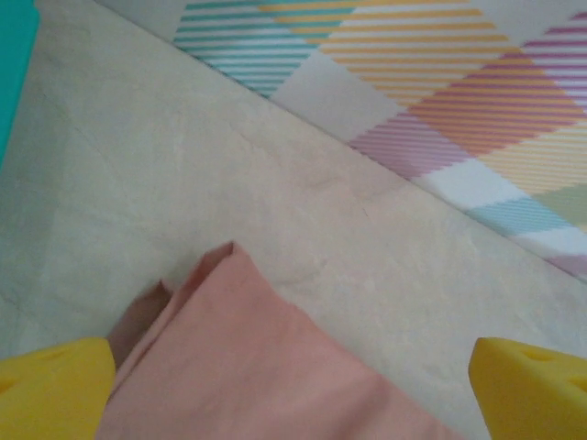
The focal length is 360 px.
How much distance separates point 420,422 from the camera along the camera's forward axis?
0.34 m

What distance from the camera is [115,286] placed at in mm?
236

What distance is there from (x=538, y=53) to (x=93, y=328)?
319 millimetres

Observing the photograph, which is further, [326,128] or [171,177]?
[326,128]

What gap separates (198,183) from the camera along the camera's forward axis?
27.3cm

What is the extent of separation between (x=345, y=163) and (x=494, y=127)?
127 mm

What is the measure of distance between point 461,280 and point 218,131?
0.31 m

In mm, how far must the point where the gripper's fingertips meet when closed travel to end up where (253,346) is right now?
195

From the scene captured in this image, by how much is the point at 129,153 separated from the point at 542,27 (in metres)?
0.26

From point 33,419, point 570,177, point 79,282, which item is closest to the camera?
point 33,419

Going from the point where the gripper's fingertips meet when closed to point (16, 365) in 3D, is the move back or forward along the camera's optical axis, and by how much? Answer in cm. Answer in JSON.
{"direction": "back", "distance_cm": 1.9}

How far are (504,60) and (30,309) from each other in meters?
0.33

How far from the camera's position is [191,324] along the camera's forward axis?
25.1 centimetres

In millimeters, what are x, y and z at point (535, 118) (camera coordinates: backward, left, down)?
(-258, -179, -74)

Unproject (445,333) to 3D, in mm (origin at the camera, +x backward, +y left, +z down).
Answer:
(-379, -166, 119)

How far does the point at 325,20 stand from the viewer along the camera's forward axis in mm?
225

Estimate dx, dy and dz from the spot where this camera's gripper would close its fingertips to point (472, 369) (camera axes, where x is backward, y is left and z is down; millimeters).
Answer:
(-1, -47, 4)

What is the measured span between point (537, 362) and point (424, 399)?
324mm

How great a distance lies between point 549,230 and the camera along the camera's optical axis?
1.348 feet

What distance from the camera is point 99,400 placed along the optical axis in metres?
0.09

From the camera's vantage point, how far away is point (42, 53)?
235 millimetres

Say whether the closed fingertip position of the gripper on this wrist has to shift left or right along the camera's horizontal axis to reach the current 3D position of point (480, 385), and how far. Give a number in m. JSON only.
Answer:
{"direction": "right", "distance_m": 0.048}

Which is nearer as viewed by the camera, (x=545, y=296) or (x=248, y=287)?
(x=248, y=287)

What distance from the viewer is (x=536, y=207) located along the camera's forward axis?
0.37m

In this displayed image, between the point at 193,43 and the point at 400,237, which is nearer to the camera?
the point at 193,43

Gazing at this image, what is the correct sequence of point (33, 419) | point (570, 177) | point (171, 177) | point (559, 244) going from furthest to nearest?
point (559, 244)
point (570, 177)
point (171, 177)
point (33, 419)

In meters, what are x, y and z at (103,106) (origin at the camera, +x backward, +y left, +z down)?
(-0.248, 0.129, -0.080)
